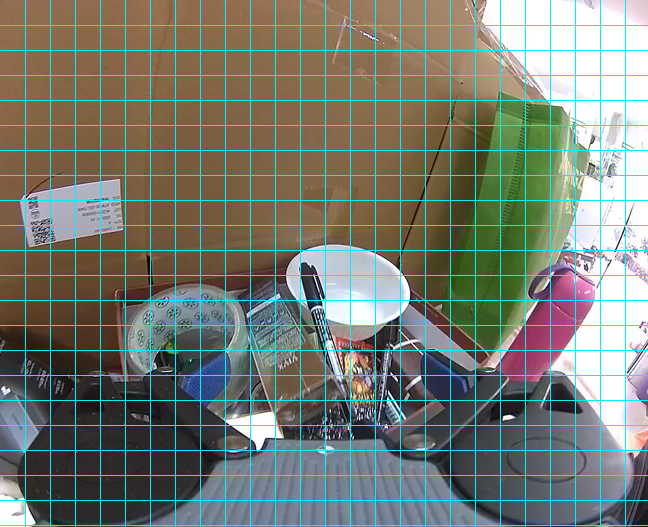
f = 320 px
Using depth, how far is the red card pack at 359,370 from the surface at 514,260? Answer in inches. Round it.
10 in
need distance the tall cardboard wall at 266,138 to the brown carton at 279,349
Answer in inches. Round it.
6 in
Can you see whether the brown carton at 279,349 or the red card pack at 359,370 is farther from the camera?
the red card pack
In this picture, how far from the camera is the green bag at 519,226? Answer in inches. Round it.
13 in
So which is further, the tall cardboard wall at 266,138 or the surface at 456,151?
the surface at 456,151
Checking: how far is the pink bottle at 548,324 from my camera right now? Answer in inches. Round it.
10 in
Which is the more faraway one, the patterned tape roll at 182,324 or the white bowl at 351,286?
the white bowl
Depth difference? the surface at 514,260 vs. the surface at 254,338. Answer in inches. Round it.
5 in
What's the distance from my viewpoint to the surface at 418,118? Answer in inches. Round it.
12 in
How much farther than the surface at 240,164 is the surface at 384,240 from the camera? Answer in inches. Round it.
7 in
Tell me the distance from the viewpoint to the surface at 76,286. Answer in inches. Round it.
7 in
